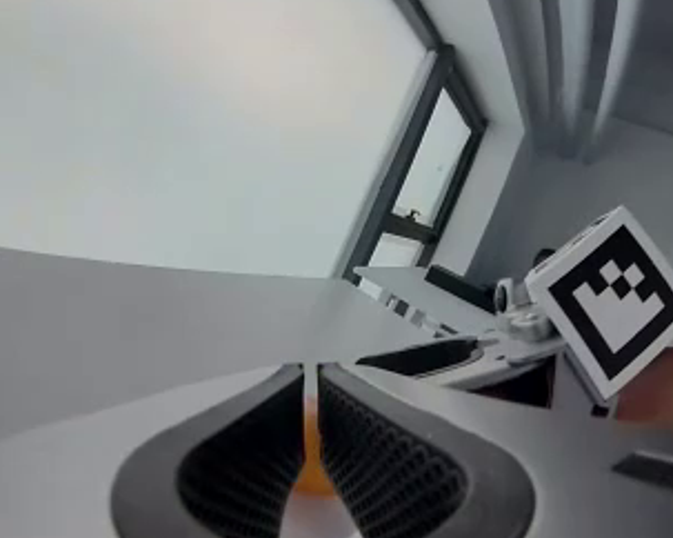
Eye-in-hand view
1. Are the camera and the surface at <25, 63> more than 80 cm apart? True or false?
false
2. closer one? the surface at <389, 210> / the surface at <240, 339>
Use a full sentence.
In the comparison between the surface at <389, 210> and the surface at <240, 339>, the closer to the camera is the surface at <240, 339>.
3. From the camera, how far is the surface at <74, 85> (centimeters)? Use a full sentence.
The camera sees the surface at <74, 85> at a depth of 48.6 cm.
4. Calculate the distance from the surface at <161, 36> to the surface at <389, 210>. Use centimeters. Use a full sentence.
The vector from the surface at <161, 36> to the surface at <389, 210> has a length of 113.2 cm.
